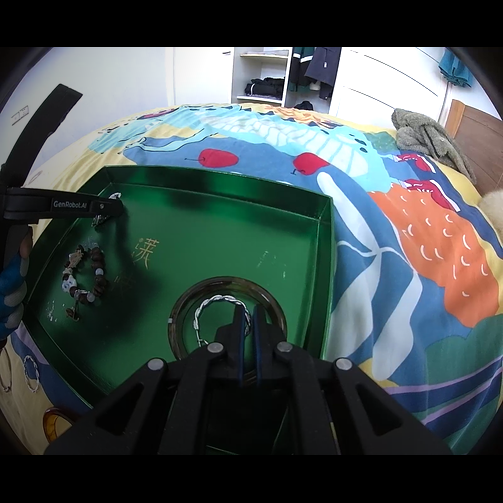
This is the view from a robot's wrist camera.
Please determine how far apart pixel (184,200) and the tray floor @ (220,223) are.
~5.7 cm
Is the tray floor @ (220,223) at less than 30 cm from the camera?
Yes
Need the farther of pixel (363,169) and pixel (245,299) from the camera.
Pixel (363,169)
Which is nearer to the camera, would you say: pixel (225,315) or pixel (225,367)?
Pixel (225,367)
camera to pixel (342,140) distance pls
~39.0 cm
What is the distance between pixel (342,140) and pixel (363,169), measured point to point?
~18.4 cm
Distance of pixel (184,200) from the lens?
~19.7 cm
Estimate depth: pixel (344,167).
~26.9 cm
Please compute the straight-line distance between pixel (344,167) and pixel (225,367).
~32.7 cm
